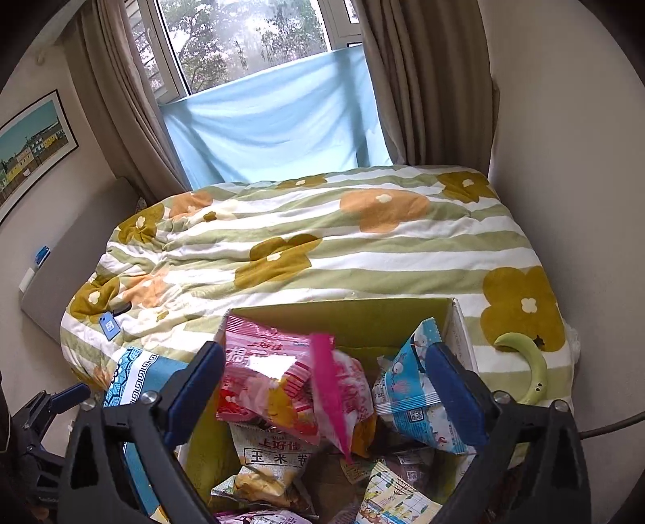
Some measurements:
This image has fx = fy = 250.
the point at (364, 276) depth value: 632 mm
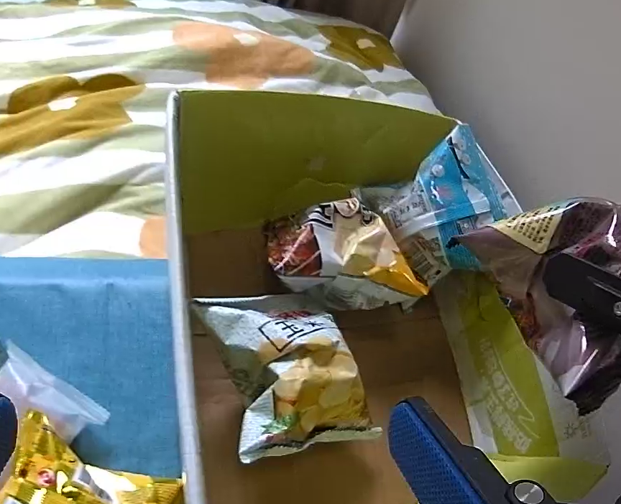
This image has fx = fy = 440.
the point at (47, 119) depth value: 608 mm
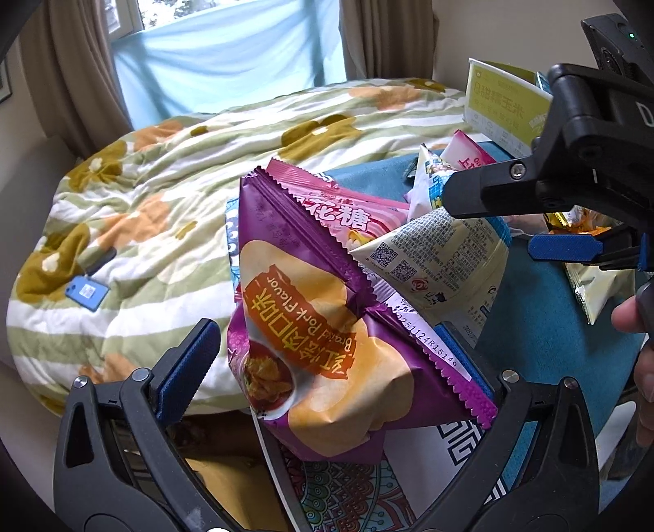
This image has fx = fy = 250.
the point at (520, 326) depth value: 153 mm
